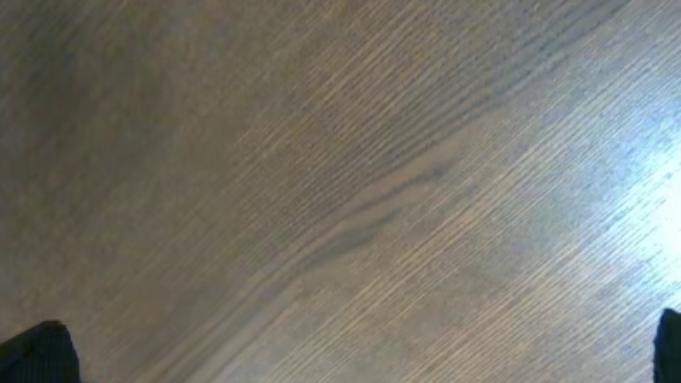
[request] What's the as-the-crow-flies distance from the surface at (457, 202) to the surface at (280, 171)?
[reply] About 90 millimetres.
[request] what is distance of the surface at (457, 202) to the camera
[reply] About 280 millimetres.
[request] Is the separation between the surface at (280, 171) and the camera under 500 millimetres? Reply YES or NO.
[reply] YES.
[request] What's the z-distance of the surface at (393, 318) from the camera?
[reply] About 296 millimetres.
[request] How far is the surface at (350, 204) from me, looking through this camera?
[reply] About 284 millimetres.
